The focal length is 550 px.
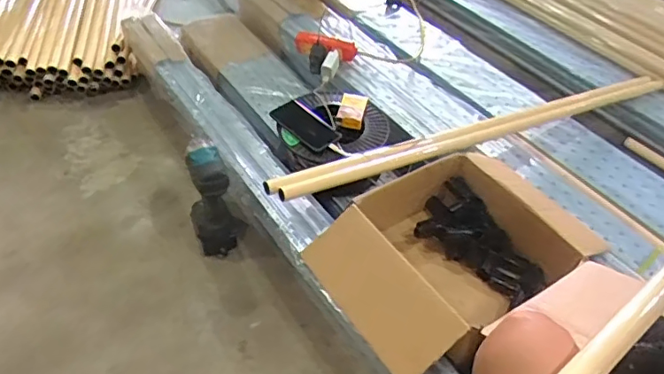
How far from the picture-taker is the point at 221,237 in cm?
108.7

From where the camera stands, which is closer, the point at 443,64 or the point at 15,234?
the point at 15,234

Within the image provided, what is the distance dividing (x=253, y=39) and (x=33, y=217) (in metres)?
0.722

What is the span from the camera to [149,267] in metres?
1.126

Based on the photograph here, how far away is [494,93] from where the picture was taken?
57.07 inches

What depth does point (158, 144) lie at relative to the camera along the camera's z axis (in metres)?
1.357

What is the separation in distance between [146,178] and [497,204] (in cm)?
78.5

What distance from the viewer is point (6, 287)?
42.58 inches

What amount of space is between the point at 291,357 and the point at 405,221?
354 mm

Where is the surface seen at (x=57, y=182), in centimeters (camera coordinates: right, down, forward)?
(-63.3, -1.1, 126.6)

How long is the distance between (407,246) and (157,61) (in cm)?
77.6

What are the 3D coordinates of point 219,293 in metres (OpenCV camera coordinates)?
(-0.226, 0.214, 1.101)

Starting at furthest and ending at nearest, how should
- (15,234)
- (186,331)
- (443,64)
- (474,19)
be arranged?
(474,19) > (443,64) > (15,234) > (186,331)

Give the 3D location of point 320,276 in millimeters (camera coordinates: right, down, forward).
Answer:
(-21, 157, 961)

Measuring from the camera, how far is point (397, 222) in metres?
1.185

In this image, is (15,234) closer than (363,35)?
Yes

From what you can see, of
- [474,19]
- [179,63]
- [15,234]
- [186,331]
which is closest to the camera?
[186,331]

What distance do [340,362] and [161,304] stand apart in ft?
1.212

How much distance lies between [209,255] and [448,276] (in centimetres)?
49.2

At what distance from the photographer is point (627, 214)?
1.208m

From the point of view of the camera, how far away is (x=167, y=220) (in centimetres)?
119.5

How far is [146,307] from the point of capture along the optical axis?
1.070 m

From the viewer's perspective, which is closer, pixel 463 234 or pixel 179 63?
pixel 463 234
